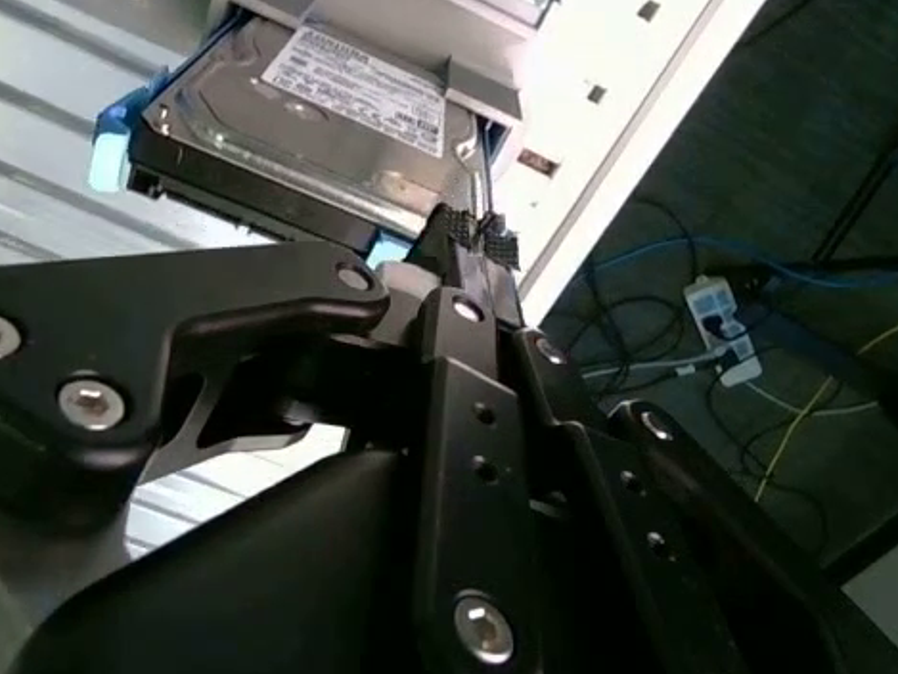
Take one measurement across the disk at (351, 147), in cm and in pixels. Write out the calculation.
Physical size ≈ 9.8 cm
Endpoints: (164, 89), (481, 188)
Apparent size = sqrt((481 - 164)^2 + (188 - 89)^2) = 332 px
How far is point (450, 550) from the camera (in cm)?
7.0
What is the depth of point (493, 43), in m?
0.32
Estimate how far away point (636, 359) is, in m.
1.39
